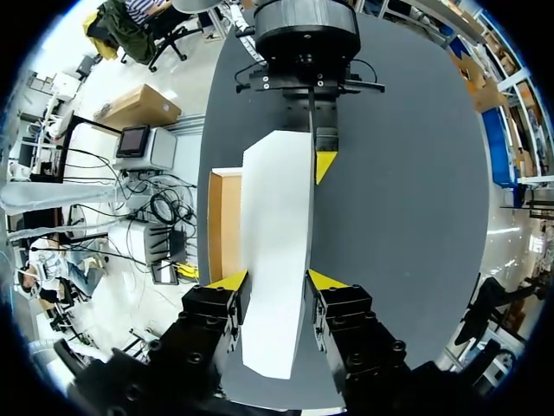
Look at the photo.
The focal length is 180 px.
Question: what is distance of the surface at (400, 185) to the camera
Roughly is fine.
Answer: 26 centimeters

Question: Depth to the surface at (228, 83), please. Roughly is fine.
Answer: 28 centimeters

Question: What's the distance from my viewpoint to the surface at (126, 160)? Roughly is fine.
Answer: 79 centimeters

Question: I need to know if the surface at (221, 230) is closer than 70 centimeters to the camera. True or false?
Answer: True

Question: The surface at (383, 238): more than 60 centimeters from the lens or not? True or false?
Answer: False

